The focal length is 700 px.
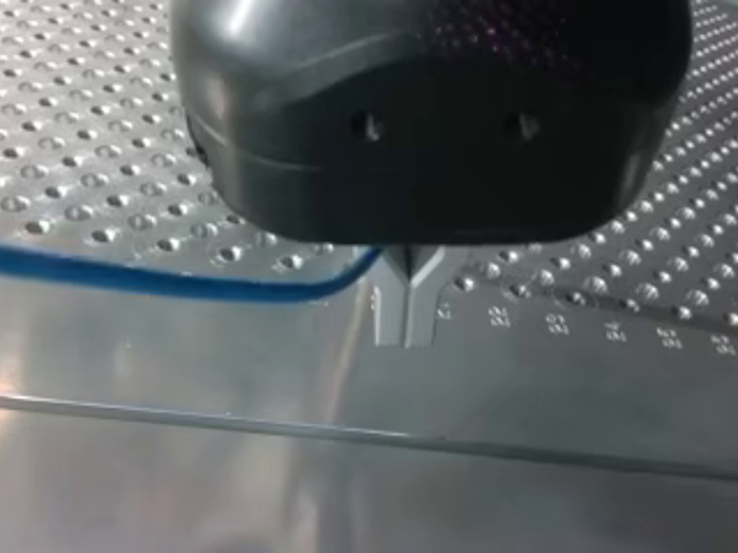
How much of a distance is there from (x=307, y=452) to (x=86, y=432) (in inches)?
2.10

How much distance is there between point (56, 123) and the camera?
0.875 feet

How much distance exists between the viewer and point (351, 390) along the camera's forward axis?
19.2cm

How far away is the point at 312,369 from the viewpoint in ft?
0.641

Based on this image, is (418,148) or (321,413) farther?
(321,413)

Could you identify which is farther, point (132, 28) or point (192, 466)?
point (132, 28)

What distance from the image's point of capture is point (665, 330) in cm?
24.3

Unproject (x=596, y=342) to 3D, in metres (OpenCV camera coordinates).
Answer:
(0.074, 0.022, 0.231)

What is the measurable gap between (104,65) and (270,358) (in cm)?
18.6

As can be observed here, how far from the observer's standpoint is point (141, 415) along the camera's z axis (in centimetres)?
17.2

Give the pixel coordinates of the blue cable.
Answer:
[118, 273]

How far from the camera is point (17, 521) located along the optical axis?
14.5 centimetres

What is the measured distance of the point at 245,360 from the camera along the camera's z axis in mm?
193

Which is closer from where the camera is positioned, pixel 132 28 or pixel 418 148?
pixel 418 148

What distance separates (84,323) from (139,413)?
0.036 metres

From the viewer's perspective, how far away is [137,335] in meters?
0.192

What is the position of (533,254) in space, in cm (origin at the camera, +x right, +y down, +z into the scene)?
(6.1, -0.8, 26.3)

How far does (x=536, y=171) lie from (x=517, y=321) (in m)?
0.152
